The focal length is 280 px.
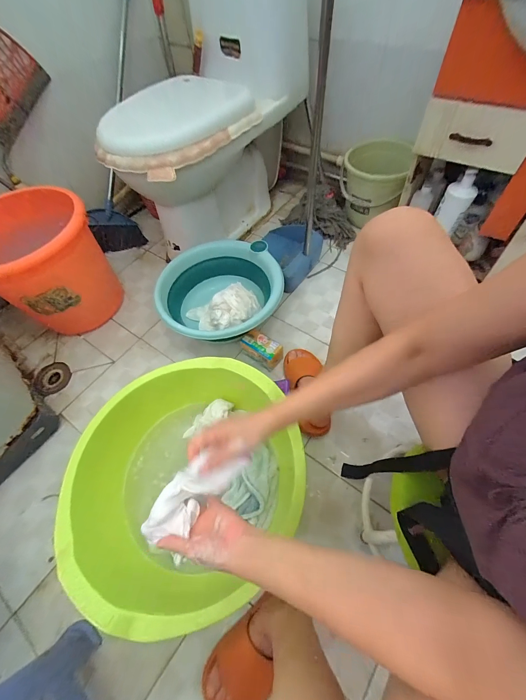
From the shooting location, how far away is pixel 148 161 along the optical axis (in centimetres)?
65.7

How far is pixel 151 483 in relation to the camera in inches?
24.81

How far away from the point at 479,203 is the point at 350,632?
1.040 meters

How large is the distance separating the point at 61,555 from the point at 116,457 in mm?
220

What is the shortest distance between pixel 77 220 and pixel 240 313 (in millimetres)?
460

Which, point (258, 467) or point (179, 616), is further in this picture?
point (258, 467)

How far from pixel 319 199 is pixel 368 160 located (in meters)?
0.202

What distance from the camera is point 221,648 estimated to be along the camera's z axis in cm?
48.7

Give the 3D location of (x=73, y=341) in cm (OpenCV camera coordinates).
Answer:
(-60.5, -2.7, 90.4)

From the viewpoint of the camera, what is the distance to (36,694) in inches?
15.97

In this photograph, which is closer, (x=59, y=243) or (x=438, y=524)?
(x=438, y=524)

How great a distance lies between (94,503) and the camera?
617mm

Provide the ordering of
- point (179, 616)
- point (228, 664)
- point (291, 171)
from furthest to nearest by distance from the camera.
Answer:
1. point (291, 171)
2. point (228, 664)
3. point (179, 616)

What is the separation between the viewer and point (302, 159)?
4.118 ft

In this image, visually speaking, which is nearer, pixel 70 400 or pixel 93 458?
pixel 93 458

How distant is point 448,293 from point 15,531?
0.966m

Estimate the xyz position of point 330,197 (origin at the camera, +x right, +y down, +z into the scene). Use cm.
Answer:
(26.1, -59.2, 109.8)

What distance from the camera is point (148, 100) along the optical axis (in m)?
0.888

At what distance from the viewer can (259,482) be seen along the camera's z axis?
1.966 ft

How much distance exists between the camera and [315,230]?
104.4 centimetres

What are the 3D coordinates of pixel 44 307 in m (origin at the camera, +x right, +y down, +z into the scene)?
(-0.596, -0.116, 0.771)

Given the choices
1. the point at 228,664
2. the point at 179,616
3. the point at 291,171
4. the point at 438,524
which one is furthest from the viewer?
the point at 291,171

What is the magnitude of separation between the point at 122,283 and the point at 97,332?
0.203 metres
